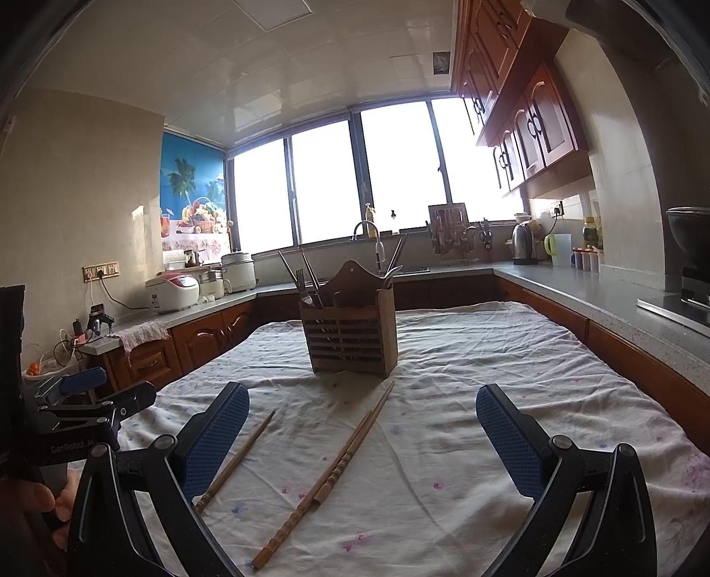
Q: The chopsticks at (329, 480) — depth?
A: Maybe 8.2 in.
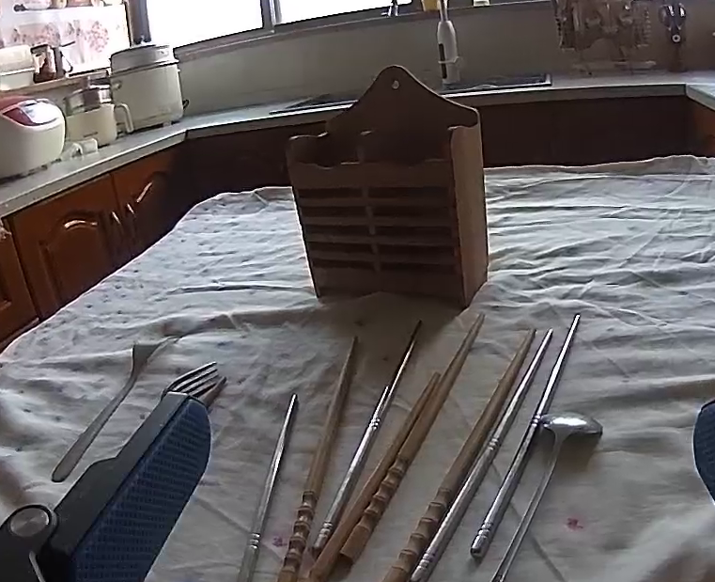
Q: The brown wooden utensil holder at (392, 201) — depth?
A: Maybe 17.2 in.
